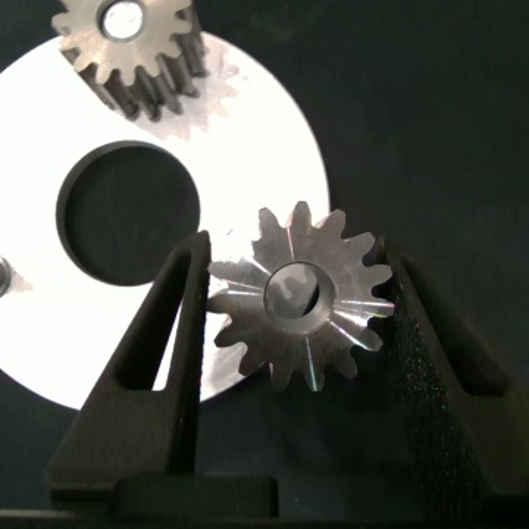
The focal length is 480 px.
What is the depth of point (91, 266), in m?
0.171
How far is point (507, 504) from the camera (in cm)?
6.5
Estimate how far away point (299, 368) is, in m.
0.109
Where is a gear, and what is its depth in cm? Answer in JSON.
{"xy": [303, 340], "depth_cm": 10.7}
